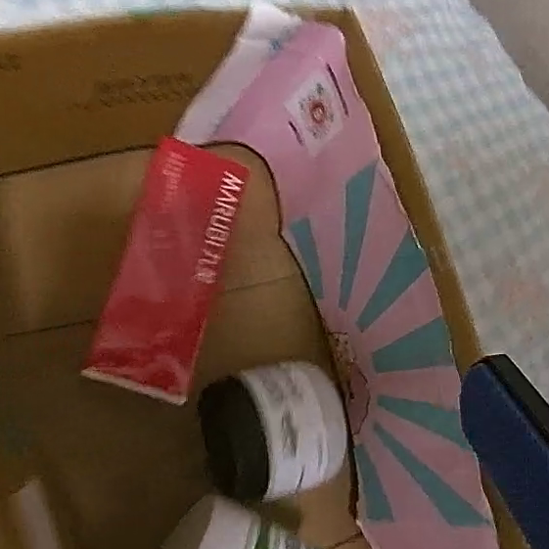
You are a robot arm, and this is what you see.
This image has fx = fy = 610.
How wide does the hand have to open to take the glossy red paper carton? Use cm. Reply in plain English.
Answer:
The glossy red paper carton has a width of 4.3 centimetres.
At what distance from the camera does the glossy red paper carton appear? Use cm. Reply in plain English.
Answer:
The camera is separated from the glossy red paper carton by 24.8 centimetres.
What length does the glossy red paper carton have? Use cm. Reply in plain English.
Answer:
The length of the glossy red paper carton is about 10.8 centimetres.
